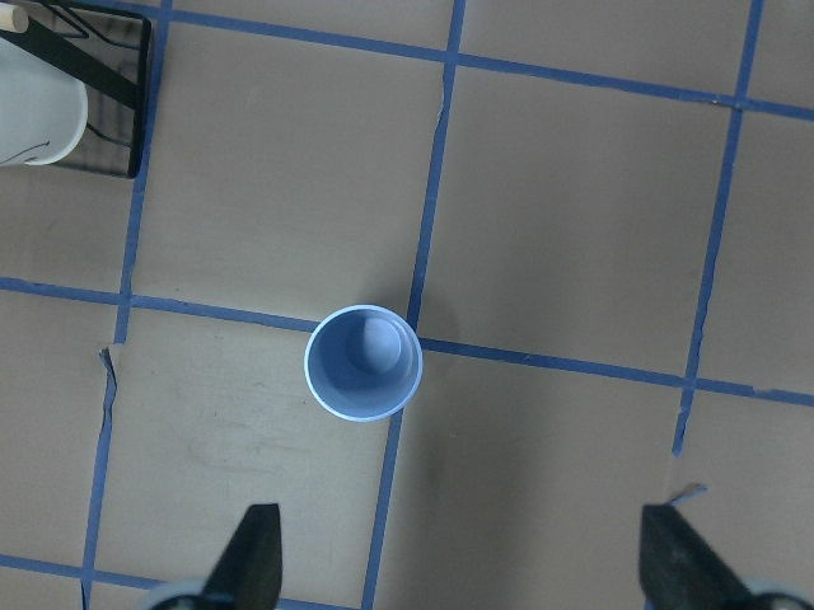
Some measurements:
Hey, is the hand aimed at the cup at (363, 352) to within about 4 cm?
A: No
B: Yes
A: No
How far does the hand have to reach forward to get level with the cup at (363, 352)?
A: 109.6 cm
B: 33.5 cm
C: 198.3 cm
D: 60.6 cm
B: 33.5 cm
